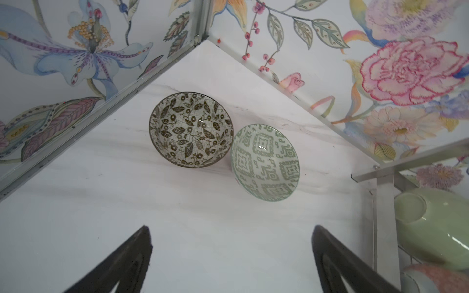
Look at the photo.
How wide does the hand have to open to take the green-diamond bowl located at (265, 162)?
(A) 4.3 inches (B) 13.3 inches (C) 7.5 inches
A
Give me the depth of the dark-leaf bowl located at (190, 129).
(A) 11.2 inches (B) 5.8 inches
A
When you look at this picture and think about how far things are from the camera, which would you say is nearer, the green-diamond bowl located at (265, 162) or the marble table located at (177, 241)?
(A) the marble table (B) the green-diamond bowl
A
